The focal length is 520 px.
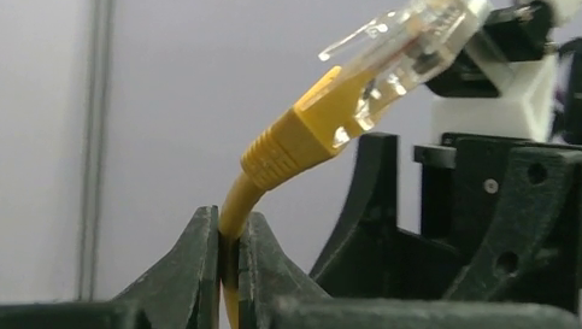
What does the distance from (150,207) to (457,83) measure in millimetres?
750

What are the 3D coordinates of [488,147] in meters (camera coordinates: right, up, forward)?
(0.079, 0.007, 0.218)

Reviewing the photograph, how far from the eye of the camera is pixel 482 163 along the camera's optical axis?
221 millimetres

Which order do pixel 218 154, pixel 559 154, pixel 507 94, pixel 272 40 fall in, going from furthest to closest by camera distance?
1. pixel 218 154
2. pixel 272 40
3. pixel 507 94
4. pixel 559 154

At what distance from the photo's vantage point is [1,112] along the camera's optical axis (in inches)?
29.35

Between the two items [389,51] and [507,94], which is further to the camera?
[507,94]

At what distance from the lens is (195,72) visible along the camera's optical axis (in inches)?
33.06

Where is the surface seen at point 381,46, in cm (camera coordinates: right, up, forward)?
(1.6, 2.1, 9.3)

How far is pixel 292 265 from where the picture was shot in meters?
0.10

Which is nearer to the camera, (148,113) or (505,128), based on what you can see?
(505,128)

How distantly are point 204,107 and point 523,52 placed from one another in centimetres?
67.1

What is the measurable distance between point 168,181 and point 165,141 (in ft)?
0.23

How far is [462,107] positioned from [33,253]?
822mm

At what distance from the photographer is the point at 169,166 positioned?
87.9 centimetres

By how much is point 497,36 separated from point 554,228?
7.7 cm

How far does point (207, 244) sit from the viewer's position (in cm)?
11.0

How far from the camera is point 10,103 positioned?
0.76m

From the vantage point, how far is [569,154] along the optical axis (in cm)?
18.1

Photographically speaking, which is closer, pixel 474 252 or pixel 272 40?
pixel 474 252

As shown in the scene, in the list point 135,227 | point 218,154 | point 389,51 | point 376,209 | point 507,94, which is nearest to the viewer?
point 389,51

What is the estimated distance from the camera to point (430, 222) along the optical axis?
0.26 metres

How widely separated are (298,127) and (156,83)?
82.4 cm

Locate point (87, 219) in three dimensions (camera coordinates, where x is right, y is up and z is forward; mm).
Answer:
(-383, -104, 942)
